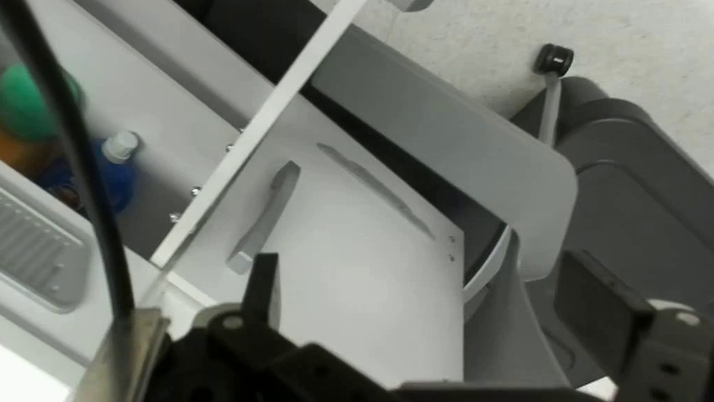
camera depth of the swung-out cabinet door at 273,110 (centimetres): 25.4
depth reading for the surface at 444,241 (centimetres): 54.3
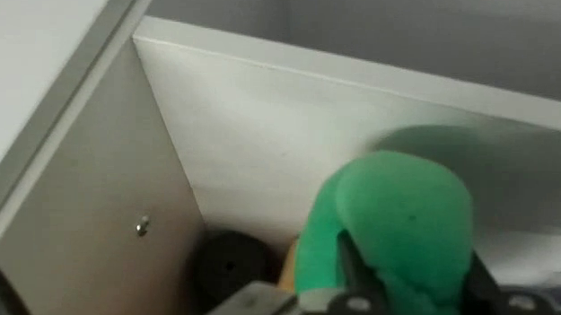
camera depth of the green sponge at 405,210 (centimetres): 15.8
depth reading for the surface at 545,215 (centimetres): 19.1
